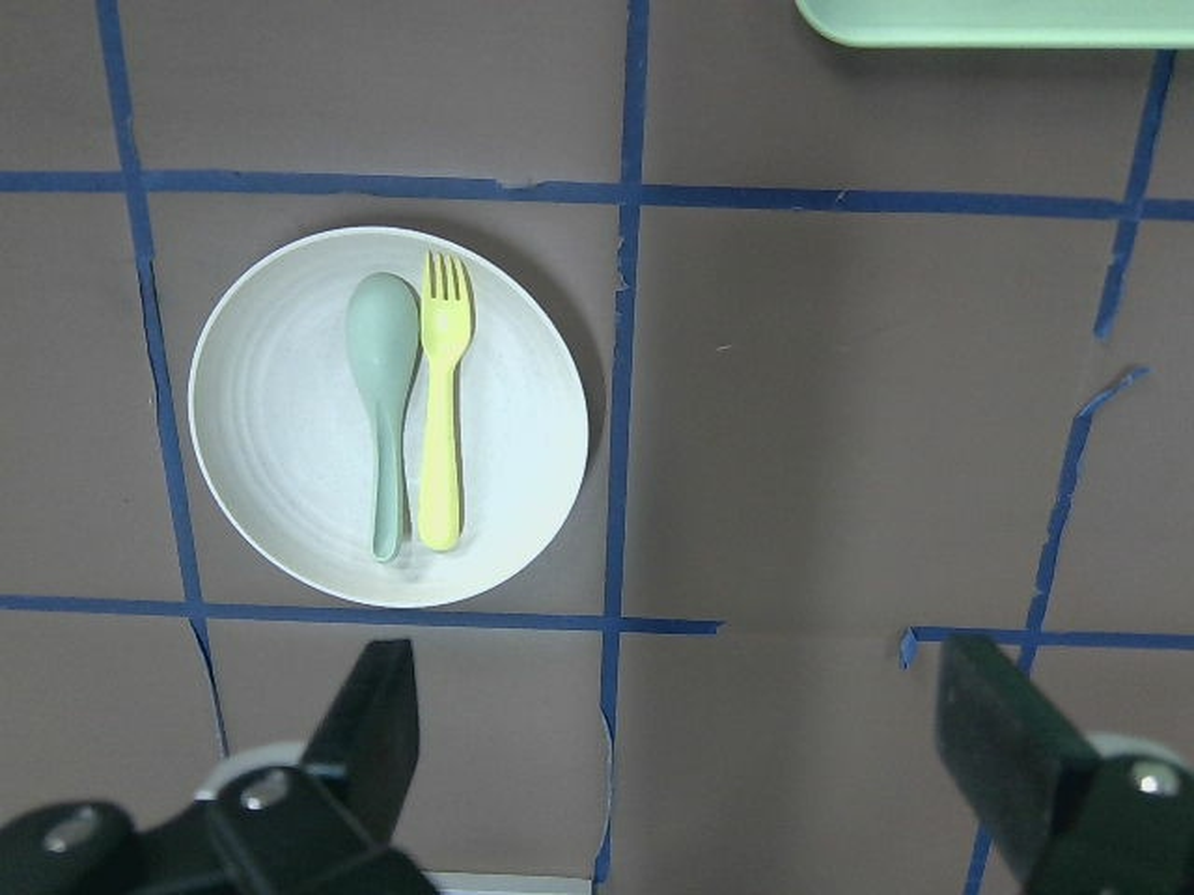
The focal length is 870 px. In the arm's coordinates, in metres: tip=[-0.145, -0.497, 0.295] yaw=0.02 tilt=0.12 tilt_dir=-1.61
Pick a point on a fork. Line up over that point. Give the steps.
Fork: pixel (444, 321)
Where the gripper would land: (650, 335)
Offset right in the image ≈ -0.100 m
Offset up in the image ≈ 0.012 m
Image right, in the arm's axes = (cos(yaw), sin(yaw)) = (cos(0.02), sin(0.02)) = (1.000, 0.020)
Image up, in the arm's axes = (-sin(yaw), cos(yaw)) = (-0.020, 1.000)
Move = offset right × image right + offset up × image up = -0.100 × (1.000, 0.020) + 0.012 × (-0.020, 1.000) = (-0.100, 0.010) m
New position = tip + move = (-0.145, -0.497) + (-0.100, 0.010) = (-0.245, -0.487) m
Length of the move = √((-0.100)² + 0.010²) = 0.100 m
Lined up before moving (within 0.02 m)? 0.100 ≥ 0.02, so no
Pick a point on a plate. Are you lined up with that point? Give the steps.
Plate: pixel (280, 424)
Where the gripper would land: (650, 335)
Offset right in the image ≈ -0.192 m
Offset up in the image ≈ -0.041 m
Image right, in the arm's axes = (cos(yaw), sin(yaw)) = (cos(0.02), sin(0.02)) = (1.000, 0.020)
Image up, in the arm's axes = (-sin(yaw), cos(yaw)) = (-0.020, 1.000)
Move = offset right × image right + offset up × image up = -0.192 × (1.000, 0.020) + (-0.041) × (-0.020, 1.000) = (-0.191, -0.045) m
New position = tip + move = (-0.145, -0.497) + (-0.191, -0.045) = (-0.336, -0.542) m
Length of the move = √((-0.191)² + (-0.045)²) = 0.196 m
Lined up (within 0.02 m)? 0.196 ≥ 0.02, so no
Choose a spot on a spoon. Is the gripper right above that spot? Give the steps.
Spoon: pixel (383, 312)
Where the gripper would land: (650, 335)
Offset right in the image ≈ -0.129 m
Offset up in the image ≈ 0.018 m
Image right, in the arm's axes = (cos(yaw), sin(yaw)) = (cos(0.02), sin(0.02)) = (1.000, 0.020)
Image up, in the arm's axes = (-sin(yaw), cos(yaw)) = (-0.020, 1.000)
Move = offset right × image right + offset up × image up = -0.129 × (1.000, 0.020) + 0.018 × (-0.020, 1.000) = (-0.129, 0.015) m
New position = tip + move = (-0.145, -0.497) + (-0.129, 0.015) = (-0.274, -0.482) m
Length of the move = √((-0.129)² + 0.015²) = 0.130 m
Lined up (within 0.02 m)? 0.130 ≥ 0.02, so no
